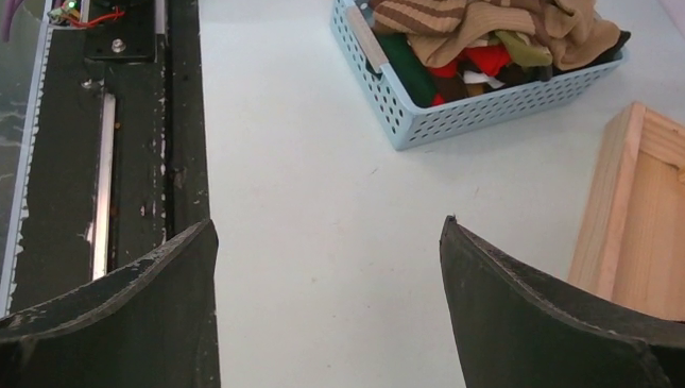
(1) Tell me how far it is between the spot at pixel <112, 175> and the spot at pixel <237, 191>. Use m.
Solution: I get 0.117 m.
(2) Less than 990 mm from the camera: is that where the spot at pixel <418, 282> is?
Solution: Yes
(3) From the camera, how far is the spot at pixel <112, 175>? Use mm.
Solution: Approximately 424 mm.
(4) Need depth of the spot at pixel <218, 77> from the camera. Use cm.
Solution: Its depth is about 50.1 cm.
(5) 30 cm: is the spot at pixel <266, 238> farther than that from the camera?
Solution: Yes
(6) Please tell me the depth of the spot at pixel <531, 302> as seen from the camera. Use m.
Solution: Maybe 0.085 m.
